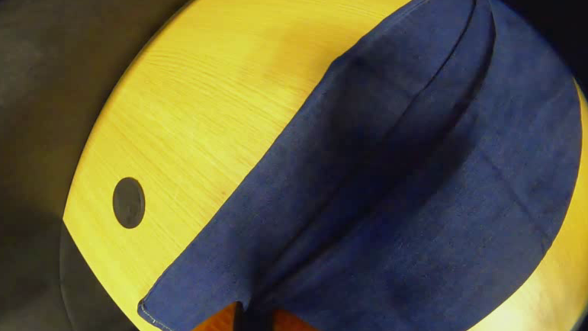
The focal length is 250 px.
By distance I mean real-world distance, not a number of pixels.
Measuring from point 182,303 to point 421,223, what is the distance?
202 millimetres

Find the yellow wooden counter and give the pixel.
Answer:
[202, 122]

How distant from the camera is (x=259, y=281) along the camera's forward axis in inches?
5.83

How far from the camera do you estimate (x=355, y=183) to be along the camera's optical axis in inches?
5.67

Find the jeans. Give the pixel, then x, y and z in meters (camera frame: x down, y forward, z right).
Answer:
(408, 183), at (0.009, 0.135, 0.069)

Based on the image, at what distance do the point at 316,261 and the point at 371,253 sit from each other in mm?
34

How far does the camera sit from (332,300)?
0.435 ft

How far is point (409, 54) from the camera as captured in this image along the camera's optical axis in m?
0.146

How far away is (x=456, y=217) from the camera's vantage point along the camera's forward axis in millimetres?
123

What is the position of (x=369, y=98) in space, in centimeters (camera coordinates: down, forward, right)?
(-5.1, 14.9, 5.0)

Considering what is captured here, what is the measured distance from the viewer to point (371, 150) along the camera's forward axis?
0.145m

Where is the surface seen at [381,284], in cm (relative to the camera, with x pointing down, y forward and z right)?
(7.8, 12.8, 5.8)

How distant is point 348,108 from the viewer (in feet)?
0.496

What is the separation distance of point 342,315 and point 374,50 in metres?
0.206

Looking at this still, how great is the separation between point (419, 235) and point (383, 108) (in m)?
0.089

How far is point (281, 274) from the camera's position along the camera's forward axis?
0.476ft
